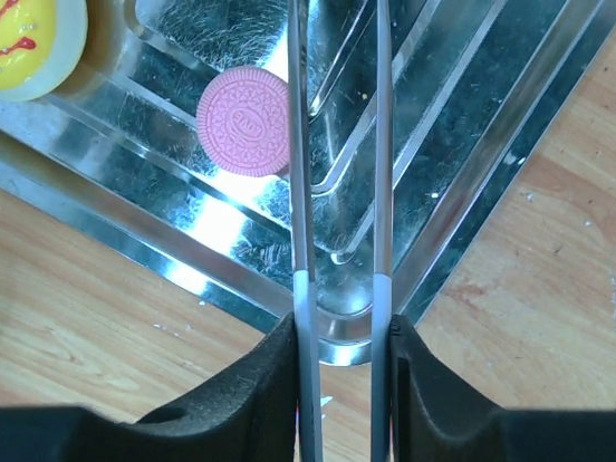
Counting items across the picture from one side, which side, right or left, should you count from for the yellow donut cake to be counted after the pink biscuit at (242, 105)?

right

In a mirror-image copy of this photo, is the yellow donut cake to the left or right of the pink biscuit?

right

